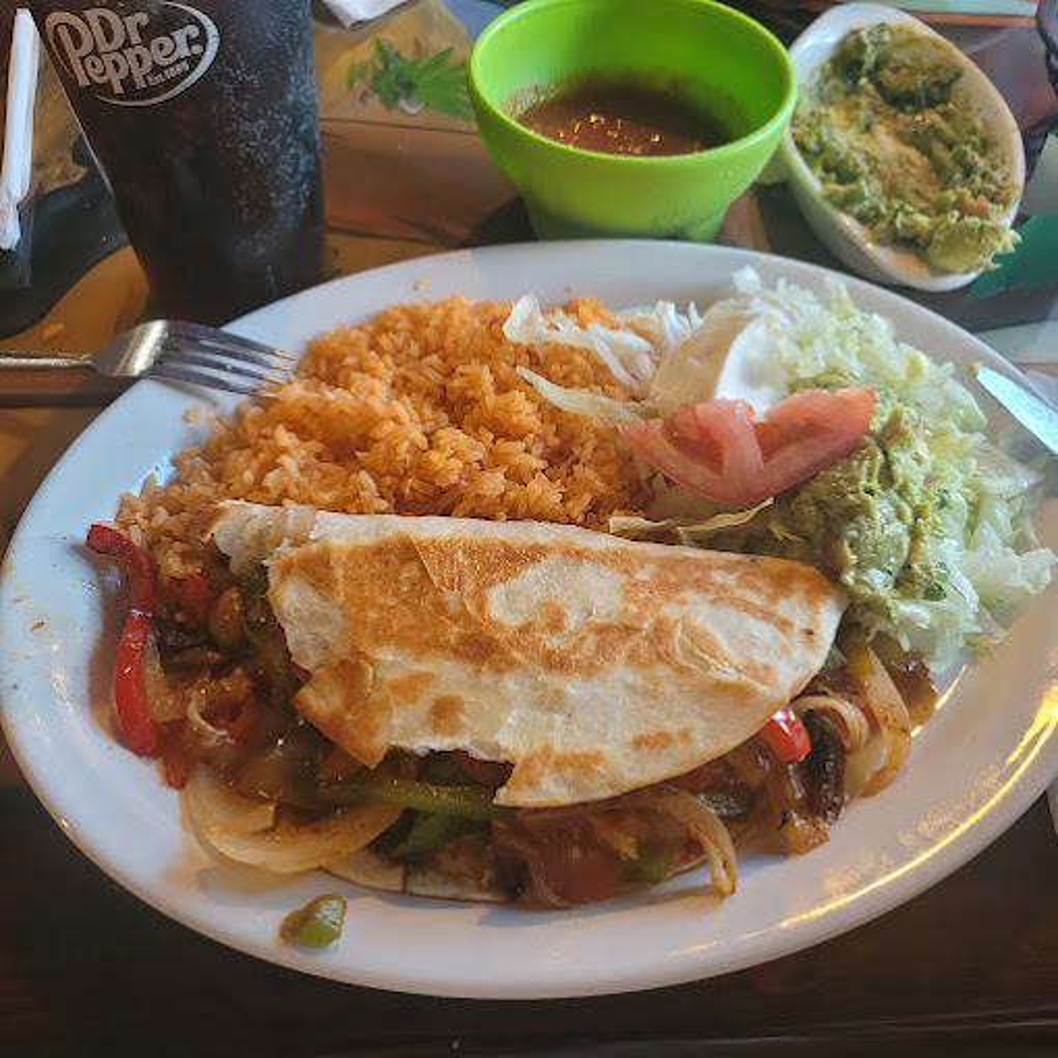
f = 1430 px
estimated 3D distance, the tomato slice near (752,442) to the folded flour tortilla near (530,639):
9.2 cm.
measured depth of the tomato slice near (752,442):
41.0 cm.
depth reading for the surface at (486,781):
37.0 cm.
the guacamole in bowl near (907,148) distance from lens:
56.0 cm.
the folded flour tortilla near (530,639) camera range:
37.0 cm.
